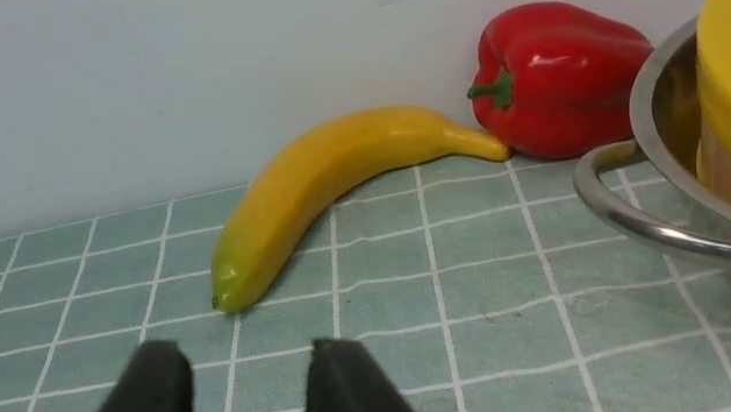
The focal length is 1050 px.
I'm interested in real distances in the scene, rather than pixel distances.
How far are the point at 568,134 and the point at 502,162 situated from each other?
38mm

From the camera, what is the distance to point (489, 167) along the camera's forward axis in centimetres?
53.9

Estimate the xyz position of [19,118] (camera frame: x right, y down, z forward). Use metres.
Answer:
(-0.191, -0.048, 0.560)

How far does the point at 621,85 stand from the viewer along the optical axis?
513 mm

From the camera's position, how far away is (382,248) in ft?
1.618

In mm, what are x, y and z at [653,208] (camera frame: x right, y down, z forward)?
(116, 1, 448)

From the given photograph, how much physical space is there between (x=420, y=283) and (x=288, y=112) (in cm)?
15.7

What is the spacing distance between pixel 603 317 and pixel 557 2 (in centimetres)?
19.5

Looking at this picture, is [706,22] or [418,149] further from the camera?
[418,149]

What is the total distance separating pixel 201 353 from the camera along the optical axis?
446 millimetres

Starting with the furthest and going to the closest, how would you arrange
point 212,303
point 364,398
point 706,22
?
point 212,303 > point 706,22 > point 364,398

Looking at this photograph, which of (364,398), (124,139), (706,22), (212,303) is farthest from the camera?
(124,139)

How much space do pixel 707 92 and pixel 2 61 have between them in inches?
13.83

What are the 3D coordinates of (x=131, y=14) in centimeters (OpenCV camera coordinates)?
(-12.2, -10.0, 53.7)

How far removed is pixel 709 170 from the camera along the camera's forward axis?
394 millimetres

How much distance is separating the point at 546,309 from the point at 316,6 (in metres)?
0.211

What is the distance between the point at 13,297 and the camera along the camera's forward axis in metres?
0.517

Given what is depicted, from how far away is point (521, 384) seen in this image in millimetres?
386

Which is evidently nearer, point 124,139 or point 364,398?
point 364,398

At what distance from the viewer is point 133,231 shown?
1.820 feet

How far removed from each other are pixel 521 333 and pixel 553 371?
0.029m

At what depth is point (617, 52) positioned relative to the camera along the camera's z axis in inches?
20.22
